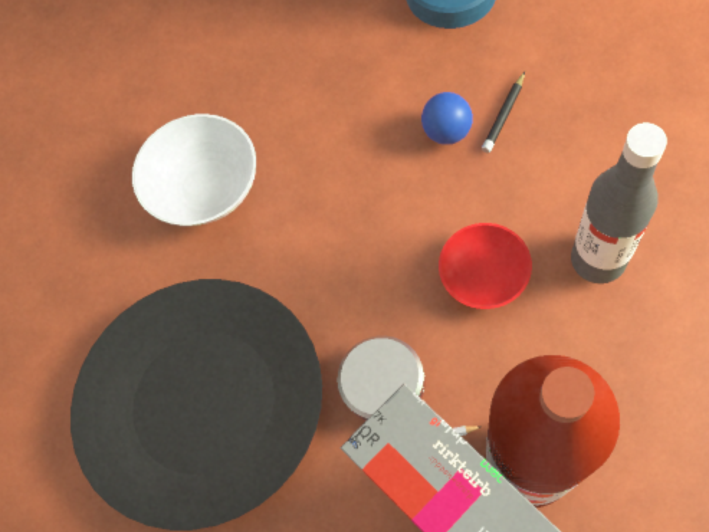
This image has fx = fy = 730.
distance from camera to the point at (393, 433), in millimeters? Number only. 430
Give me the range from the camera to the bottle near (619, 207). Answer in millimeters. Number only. 610
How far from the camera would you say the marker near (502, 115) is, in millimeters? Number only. 831
